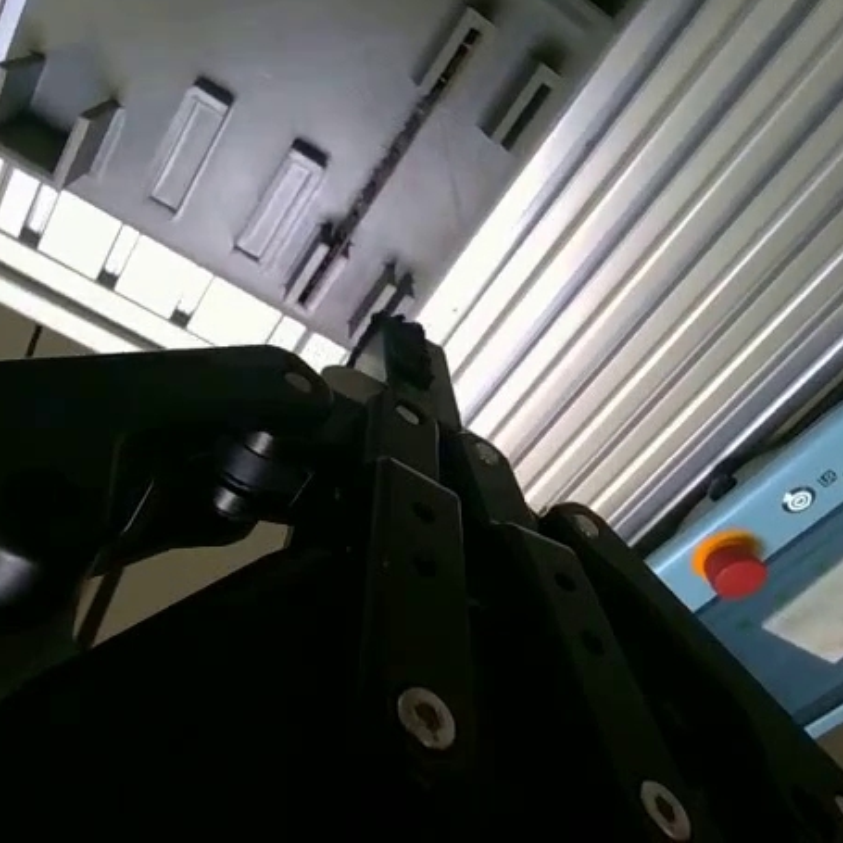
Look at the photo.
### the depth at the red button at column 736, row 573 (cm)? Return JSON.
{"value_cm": 38.5}

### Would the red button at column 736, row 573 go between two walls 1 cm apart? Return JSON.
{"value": false}

